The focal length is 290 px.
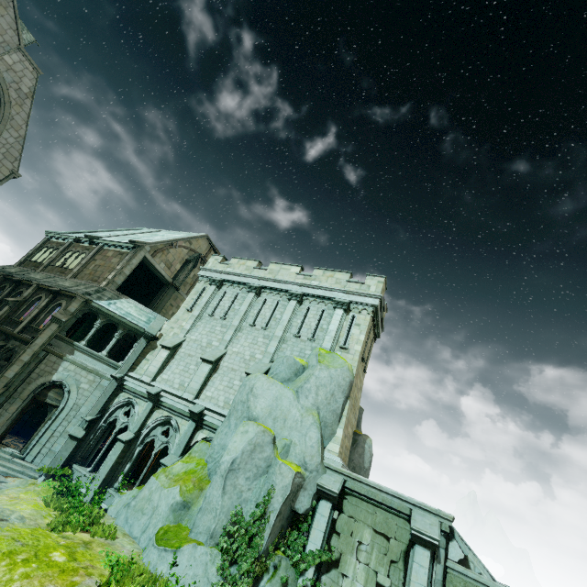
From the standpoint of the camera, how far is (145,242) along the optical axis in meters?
22.7

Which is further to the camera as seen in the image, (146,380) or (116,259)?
(116,259)

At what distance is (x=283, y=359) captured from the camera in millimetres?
15414

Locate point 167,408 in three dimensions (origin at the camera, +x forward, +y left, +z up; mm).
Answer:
(16266, 6989, -6379)

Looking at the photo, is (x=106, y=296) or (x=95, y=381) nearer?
(x=95, y=381)

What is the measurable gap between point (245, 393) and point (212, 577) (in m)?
6.28

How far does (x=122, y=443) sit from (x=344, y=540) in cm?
1169

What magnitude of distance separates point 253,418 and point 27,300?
1890 cm

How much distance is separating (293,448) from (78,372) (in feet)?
46.0

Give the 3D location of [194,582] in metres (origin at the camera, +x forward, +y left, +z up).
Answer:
(8.66, 2.91, -8.53)

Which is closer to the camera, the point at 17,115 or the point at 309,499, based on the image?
the point at 309,499

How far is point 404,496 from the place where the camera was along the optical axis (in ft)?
36.1

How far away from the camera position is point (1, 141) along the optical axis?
59.7 ft

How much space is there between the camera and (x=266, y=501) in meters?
10.4

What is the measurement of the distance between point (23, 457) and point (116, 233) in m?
20.6

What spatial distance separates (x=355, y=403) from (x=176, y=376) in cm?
1054

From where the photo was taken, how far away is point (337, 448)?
13.0 m

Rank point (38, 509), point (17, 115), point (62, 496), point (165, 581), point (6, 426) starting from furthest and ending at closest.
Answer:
point (17, 115) > point (6, 426) > point (62, 496) > point (38, 509) > point (165, 581)

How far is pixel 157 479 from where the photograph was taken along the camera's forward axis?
12.4 m

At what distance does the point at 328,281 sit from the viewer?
62.9 feet

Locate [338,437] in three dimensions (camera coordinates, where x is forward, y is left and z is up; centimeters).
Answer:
(1329, -206, -654)

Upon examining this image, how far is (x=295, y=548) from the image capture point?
10.7 meters

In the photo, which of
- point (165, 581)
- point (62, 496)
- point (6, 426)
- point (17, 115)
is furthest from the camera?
point (17, 115)
